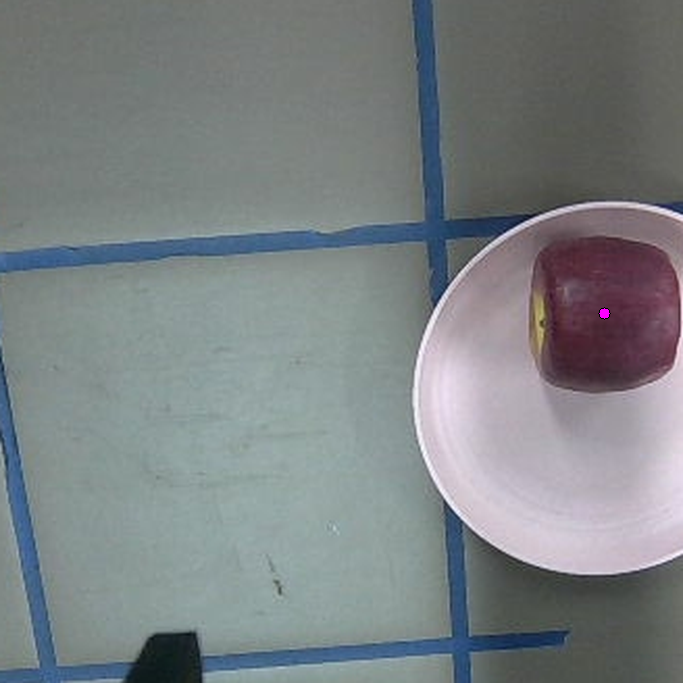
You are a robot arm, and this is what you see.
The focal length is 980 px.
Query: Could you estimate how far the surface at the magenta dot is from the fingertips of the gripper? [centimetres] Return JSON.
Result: {"result_cm": 30.2}
